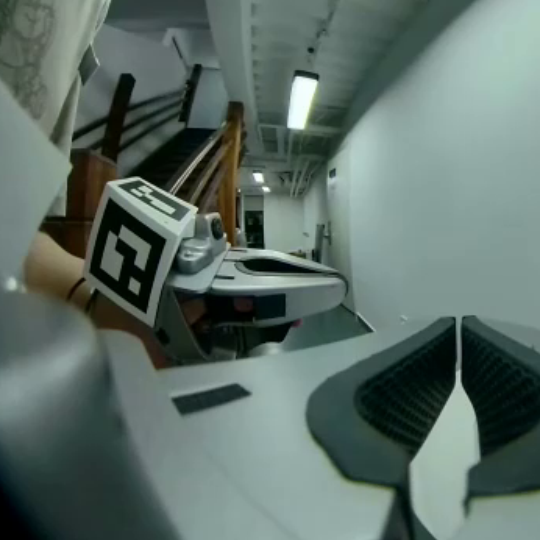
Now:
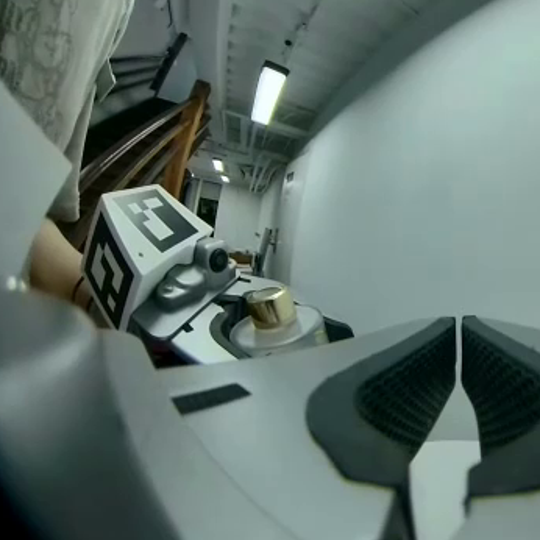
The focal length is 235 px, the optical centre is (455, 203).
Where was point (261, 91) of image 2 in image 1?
[294, 99]
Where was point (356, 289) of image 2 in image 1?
[422, 254]
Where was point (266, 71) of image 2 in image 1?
[297, 79]
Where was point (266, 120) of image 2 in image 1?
[301, 125]
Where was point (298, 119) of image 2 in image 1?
[330, 118]
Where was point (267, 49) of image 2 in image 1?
[292, 59]
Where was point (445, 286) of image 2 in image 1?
[505, 231]
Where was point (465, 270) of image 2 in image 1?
[521, 215]
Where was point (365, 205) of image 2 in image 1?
[419, 180]
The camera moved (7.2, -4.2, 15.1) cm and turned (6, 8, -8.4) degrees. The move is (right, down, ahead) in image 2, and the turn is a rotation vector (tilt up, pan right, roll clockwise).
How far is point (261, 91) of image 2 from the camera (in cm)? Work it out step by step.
Same point in image 1: (294, 99)
Lens distortion: too large to triangulate
Estimated depth ~ 152.8 cm
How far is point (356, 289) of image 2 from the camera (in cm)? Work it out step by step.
Same point in image 1: (422, 254)
Lens distortion: too large to triangulate
Estimated depth ~ 104.5 cm
